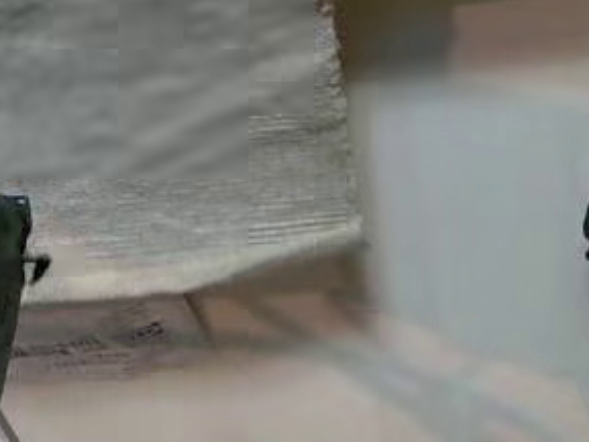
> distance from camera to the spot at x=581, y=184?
About 0.185 m
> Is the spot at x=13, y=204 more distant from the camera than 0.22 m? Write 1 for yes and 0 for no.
0
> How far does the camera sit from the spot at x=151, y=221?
About 0.172 m
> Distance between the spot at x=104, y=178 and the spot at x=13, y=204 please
About 0.072 m
